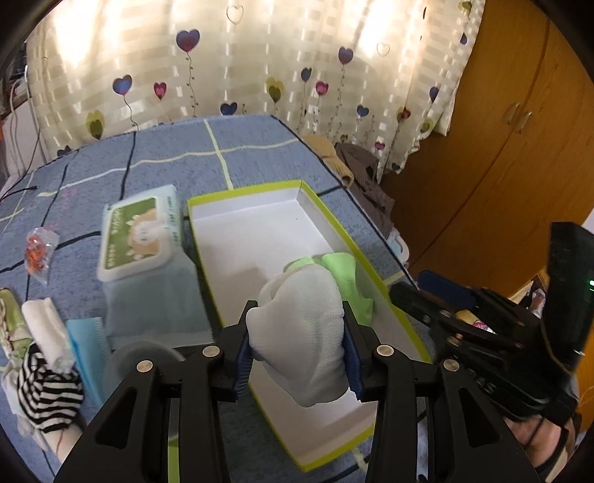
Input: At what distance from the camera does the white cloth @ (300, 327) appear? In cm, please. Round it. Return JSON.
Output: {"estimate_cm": 9}
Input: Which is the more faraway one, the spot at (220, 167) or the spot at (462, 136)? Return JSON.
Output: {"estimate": "spot at (462, 136)"}
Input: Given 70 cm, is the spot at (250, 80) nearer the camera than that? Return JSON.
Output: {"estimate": true}
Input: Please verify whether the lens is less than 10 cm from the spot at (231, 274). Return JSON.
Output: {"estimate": false}
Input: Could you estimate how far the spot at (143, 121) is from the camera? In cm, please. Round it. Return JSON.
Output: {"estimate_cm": 38}
